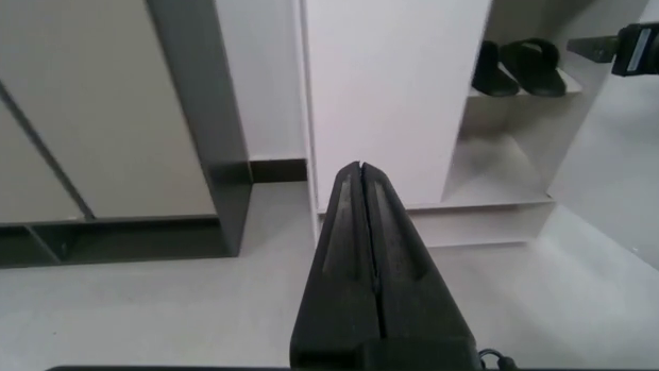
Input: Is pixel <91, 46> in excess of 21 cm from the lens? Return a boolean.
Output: true
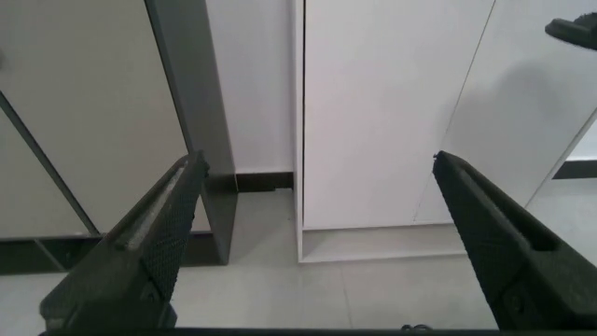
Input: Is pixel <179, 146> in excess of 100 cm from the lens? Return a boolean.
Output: false
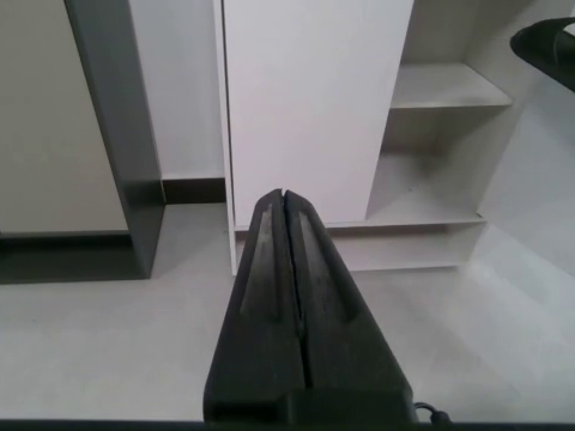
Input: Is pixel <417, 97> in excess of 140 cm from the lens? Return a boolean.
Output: false
